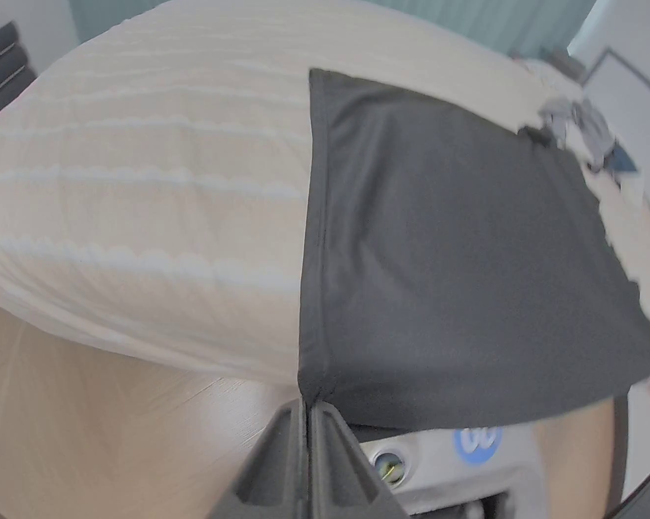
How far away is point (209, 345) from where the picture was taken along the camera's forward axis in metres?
0.230

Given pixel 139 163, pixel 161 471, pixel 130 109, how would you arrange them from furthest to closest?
pixel 161 471 → pixel 130 109 → pixel 139 163

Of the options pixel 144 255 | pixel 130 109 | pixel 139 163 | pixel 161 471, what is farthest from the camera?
pixel 161 471

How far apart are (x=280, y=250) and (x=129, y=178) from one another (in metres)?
0.150

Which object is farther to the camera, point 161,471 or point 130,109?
point 161,471

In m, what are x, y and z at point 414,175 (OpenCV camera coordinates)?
(0.090, -0.084, 0.247)

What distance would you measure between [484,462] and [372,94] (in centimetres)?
53.8

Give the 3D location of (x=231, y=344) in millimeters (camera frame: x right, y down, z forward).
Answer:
(-86, 78, 219)

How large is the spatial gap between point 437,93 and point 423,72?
0.293 feet

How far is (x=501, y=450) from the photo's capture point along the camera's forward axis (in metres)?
0.284

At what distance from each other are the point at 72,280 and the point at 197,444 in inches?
17.73

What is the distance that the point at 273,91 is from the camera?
0.282 metres

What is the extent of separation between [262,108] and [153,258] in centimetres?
20.2

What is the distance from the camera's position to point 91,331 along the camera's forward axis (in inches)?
8.81

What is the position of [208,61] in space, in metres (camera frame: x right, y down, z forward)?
(-0.164, -0.295, 0.301)

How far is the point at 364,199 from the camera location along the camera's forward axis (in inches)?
8.59

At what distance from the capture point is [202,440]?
1.378ft

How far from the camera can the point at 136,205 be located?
0.564 ft

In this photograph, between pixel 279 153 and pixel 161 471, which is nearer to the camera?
pixel 279 153

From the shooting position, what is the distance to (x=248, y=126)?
24.1cm

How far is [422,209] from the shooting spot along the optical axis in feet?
0.759

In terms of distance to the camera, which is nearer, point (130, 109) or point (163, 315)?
point (163, 315)

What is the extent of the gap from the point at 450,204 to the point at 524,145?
29.7cm
